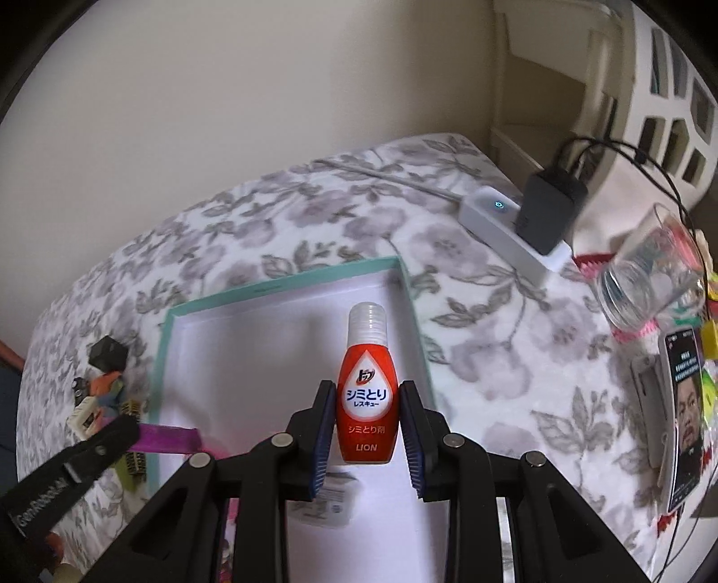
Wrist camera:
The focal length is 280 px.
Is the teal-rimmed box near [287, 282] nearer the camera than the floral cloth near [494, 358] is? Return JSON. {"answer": false}
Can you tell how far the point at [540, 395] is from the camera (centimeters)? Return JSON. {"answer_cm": 17.1}
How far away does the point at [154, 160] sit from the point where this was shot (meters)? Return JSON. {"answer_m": 0.298}
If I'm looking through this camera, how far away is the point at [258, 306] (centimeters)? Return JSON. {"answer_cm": 24.0}
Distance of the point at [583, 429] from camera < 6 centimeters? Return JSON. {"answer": false}
